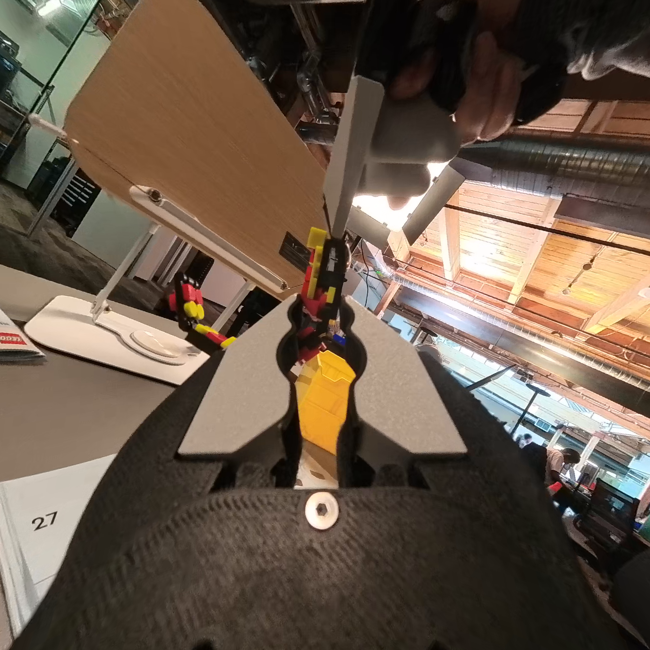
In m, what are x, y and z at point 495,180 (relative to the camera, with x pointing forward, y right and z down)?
(2.265, 1.416, -1.199)

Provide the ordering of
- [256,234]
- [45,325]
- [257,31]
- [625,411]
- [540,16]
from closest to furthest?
[540,16] < [45,325] < [256,234] < [257,31] < [625,411]

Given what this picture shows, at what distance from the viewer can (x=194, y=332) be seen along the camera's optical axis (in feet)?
0.428

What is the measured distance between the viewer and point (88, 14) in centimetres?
316.5

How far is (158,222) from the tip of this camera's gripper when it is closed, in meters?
0.245

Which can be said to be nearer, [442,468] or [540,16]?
[442,468]

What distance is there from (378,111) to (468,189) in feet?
14.773

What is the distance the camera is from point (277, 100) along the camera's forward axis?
2937 mm

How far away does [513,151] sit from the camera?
2025mm

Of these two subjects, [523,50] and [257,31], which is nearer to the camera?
[523,50]

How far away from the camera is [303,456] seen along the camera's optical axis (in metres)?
0.318

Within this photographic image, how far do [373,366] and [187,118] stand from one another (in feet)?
1.175

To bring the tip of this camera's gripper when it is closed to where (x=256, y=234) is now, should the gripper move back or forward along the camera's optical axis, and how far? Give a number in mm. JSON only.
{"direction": "forward", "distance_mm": 231}

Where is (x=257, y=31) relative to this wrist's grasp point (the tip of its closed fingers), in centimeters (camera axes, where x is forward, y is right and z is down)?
(253.4, -66.9, -287.1)

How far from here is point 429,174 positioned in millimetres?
165

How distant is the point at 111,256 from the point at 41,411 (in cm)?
439.7

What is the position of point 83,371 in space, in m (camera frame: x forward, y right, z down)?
(0.238, -0.211, 0.041)

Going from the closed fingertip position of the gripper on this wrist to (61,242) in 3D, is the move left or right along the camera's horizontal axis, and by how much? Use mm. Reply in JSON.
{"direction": "left", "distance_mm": 3165}

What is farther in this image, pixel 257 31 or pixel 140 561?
pixel 257 31

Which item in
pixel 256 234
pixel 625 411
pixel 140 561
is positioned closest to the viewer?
pixel 140 561

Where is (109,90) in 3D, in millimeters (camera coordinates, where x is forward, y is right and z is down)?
(247, -195, -212)

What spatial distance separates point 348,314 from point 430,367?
4.6 centimetres

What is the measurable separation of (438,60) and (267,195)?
30.8cm

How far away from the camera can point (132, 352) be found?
31.0 centimetres

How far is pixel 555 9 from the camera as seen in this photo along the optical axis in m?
0.131

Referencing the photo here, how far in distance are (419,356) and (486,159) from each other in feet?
9.012

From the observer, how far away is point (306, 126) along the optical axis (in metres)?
3.174
